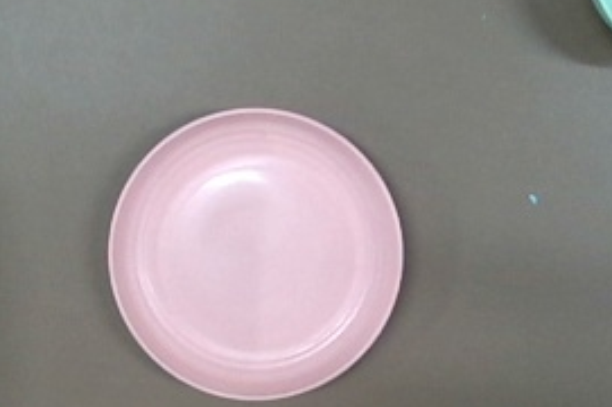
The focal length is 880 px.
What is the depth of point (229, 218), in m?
0.609
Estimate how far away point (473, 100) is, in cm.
58.8
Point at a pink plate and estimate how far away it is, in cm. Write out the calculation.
Pixel: (256, 254)
Opposite edges: (109, 255), (403, 255)
Apparent size = 403 − 109 = 294 px
Real size ≈ 20.0 cm
Depth = focal length × real size / apparent size = 880 × 20.0 / 294 = 59.9 cm
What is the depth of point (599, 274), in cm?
60.5
